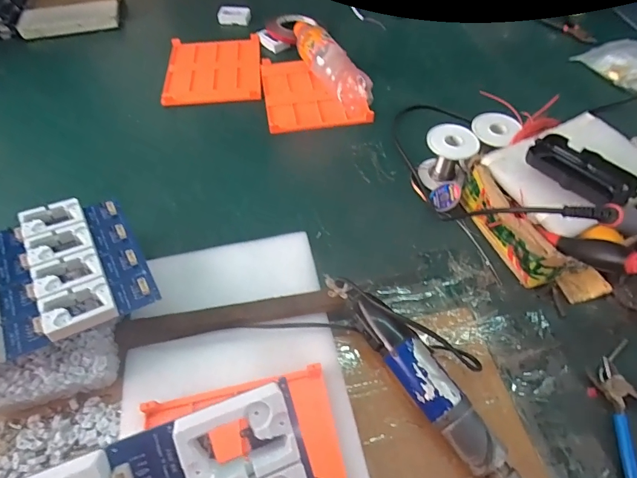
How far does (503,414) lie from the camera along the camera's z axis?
1.234 ft

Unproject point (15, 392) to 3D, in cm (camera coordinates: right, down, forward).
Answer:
(-27.3, 13.8, 35.4)

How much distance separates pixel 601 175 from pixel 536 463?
0.302m

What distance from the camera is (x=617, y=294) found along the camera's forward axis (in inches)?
17.17

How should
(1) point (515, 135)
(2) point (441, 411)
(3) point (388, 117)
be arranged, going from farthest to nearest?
(3) point (388, 117), (1) point (515, 135), (2) point (441, 411)

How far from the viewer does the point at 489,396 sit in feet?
1.266

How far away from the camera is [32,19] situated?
770 millimetres

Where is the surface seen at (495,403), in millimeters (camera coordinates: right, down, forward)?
(172, 160, 382)

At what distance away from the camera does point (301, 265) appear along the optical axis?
46.0 centimetres

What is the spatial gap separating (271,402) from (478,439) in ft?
0.713

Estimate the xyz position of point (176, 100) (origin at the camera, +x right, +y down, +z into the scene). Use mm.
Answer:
(-237, -232, 655)

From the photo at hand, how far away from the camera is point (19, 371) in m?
0.366

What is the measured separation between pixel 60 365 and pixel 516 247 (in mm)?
481

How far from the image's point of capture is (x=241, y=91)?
66.8cm

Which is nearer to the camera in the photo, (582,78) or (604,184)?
(604,184)

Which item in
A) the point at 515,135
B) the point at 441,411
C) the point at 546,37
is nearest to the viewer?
the point at 441,411

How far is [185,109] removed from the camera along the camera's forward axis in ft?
2.134

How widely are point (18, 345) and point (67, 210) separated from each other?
5.97 inches

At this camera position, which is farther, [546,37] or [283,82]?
[546,37]

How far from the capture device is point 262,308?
42.1cm

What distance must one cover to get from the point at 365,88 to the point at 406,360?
1.402ft

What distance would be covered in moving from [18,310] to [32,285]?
26mm

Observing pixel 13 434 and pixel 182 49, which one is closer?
pixel 13 434
